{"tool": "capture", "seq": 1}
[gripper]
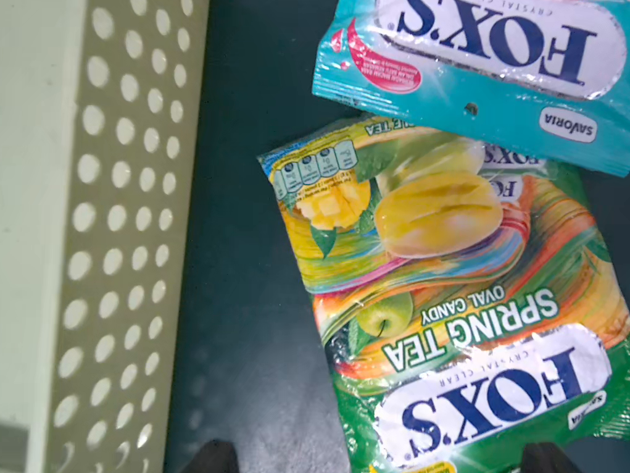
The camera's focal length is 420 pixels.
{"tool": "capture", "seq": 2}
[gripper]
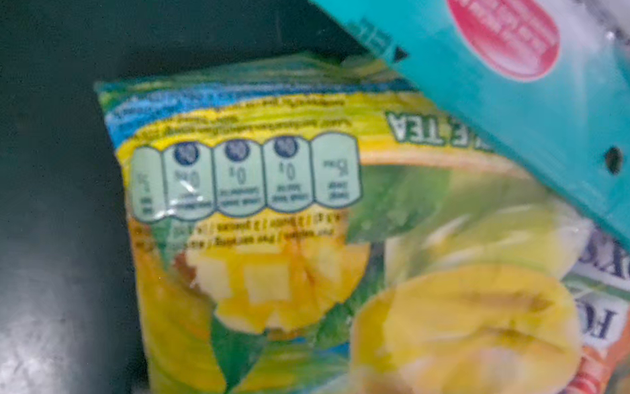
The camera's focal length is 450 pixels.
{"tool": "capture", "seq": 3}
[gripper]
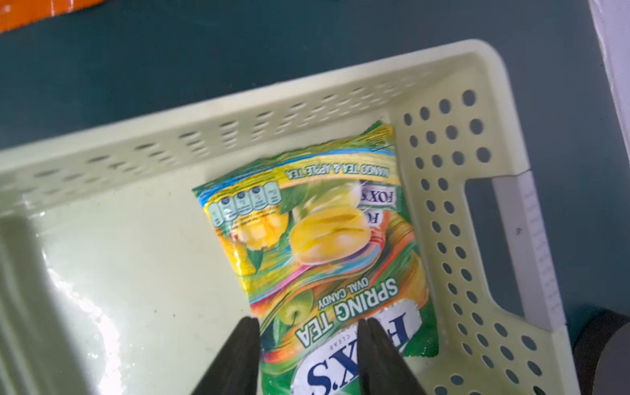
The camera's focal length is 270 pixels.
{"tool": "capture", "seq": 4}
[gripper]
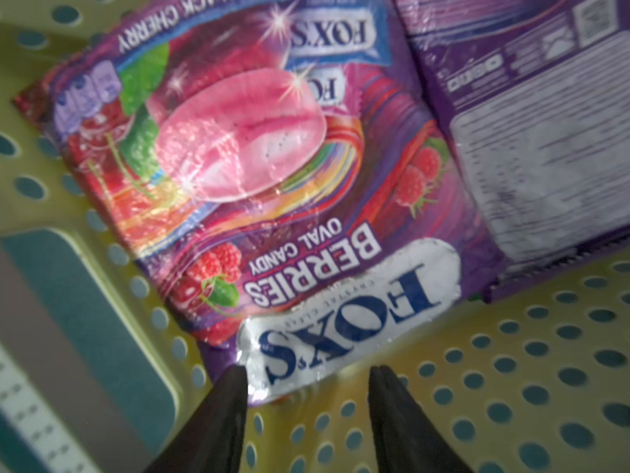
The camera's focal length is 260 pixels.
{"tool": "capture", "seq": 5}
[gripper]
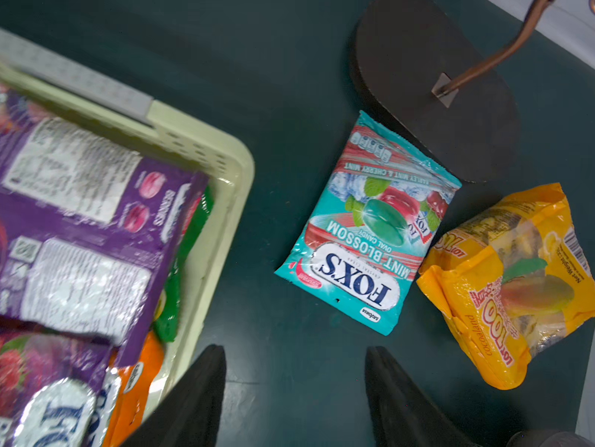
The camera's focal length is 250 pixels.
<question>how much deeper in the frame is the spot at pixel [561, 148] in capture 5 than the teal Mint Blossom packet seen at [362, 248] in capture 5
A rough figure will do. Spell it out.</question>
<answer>four inches</answer>
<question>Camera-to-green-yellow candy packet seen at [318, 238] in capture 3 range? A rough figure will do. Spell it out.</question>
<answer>seven inches</answer>
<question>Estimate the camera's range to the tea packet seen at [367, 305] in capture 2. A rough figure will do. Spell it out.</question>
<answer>three inches</answer>
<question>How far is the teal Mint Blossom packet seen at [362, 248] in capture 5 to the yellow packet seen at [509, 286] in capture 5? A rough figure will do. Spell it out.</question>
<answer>six inches</answer>
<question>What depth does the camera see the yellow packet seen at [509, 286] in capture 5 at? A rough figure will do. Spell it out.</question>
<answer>ten inches</answer>
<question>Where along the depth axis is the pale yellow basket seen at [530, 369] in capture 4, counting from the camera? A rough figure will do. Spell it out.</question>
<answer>five inches</answer>
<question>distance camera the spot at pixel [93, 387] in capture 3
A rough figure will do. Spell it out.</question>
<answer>six inches</answer>
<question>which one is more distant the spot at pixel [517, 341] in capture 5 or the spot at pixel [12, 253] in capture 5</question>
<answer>the spot at pixel [517, 341] in capture 5</answer>
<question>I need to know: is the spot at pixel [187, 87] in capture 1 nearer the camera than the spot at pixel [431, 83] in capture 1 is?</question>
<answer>no</answer>
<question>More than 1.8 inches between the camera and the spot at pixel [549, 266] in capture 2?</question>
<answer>yes</answer>
